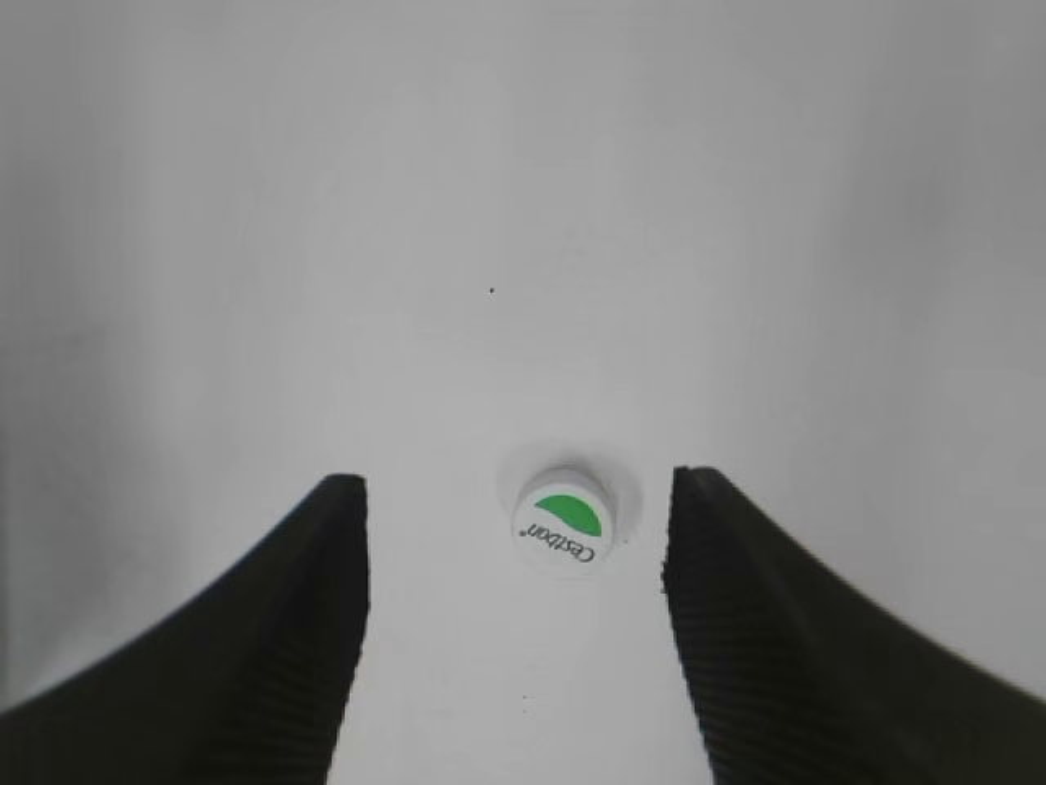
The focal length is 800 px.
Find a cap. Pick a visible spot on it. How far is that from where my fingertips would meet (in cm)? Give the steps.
Where the fingertips would meet: pixel (519, 531), depth ≈ 12.1 cm
Cap: pixel (564, 517), depth ≈ 23.8 cm
Ahead = object depth - fingertip depth = 23.8 - 12.1 = 11.7 cm
Right of the fingertips ≈ 1.2 cm
Down from the fingertips ≈ 2.0 cm
Total distance = sqrt(ahead^2 + right^2 + down^2) = sqrt(11.7^2 + 1.2^2 + 2.0^2) = 11.9 cm
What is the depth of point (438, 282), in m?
0.243
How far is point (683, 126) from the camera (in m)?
0.227
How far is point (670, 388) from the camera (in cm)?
24.0
